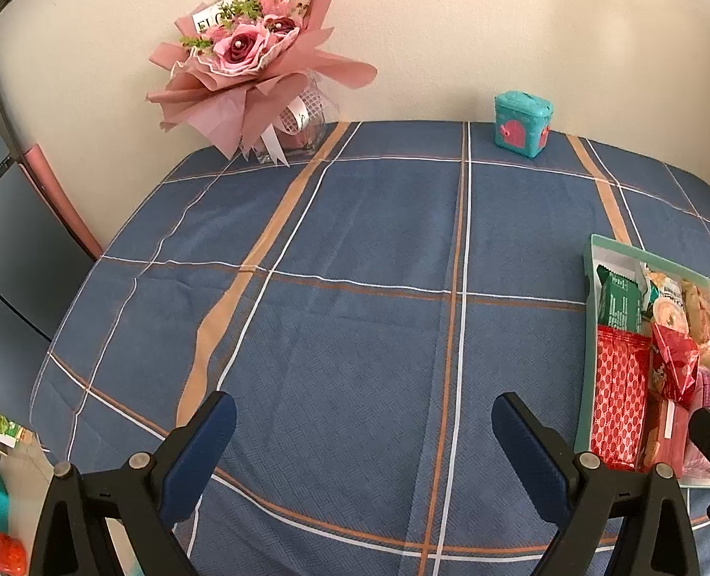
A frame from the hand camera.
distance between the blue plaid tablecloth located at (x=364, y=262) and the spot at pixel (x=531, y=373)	19.1 centimetres
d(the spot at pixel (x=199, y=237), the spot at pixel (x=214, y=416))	38.1 centimetres
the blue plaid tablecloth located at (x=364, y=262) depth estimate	31.7 centimetres
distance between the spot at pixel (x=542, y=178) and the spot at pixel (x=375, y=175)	23.2 centimetres
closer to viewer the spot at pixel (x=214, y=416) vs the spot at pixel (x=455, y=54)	The spot at pixel (x=214, y=416)
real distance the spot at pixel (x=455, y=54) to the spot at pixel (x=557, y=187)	28.8 centimetres
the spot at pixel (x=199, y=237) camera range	40.5 centimetres
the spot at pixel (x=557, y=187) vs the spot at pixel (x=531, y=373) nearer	The spot at pixel (x=531, y=373)
